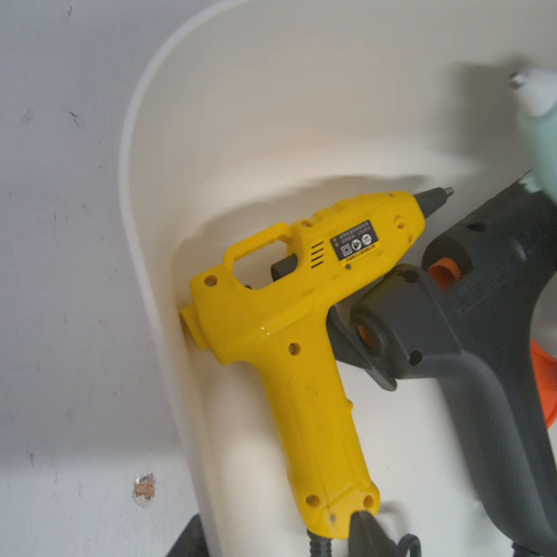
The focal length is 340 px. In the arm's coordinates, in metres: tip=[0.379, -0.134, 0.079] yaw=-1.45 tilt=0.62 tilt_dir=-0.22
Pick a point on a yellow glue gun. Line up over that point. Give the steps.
Yellow glue gun: pixel (287, 338)
Where the gripper would land: (220, 455)
Error right in the image ≈ 0.017 m
Error up in the image ≈ 0.044 m
Image right, in the arm's axes = (cos(yaw), sin(yaw)) = (cos(-1.45), sin(-1.45)) = (0.121, -0.993)
Image up, in the arm's axes = (-sin(yaw), cos(yaw)) = (0.993, 0.121)
Move = error right × image right + error up × image up = 0.017 × (0.121, -0.993) + 0.044 × (0.993, 0.121) = (0.046, -0.012) m
Target = tip + move = (0.379, -0.134) + (0.046, -0.012) = (0.425, -0.146) m
Distance to move = √(0.046² + (-0.012)²) = 0.048 m
Lined up before the move (within 0.02 m)? 0.048 ≥ 0.02, so no
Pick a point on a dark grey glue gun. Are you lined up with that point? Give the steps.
Dark grey glue gun: pixel (487, 344)
Where the gripper would land: (220, 455)
Error right in the image ≈ 0.098 m
Error up in the image ≈ 0.043 m
Image right, in the arm's axes = (cos(yaw), sin(yaw)) = (cos(-1.45), sin(-1.45)) = (0.121, -0.993)
Image up, in the arm's axes = (-sin(yaw), cos(yaw)) = (0.993, 0.121)
Move = error right × image right + error up × image up = 0.098 × (0.121, -0.993) + 0.043 × (0.993, 0.121) = (0.055, -0.092) m
Target = tip + move = (0.379, -0.134) + (0.055, -0.092) = (0.434, -0.226) m
Distance to move = √(0.055² + (-0.092)²) = 0.107 m
Lined up (within 0.02 m)? 0.107 ≥ 0.02, so no
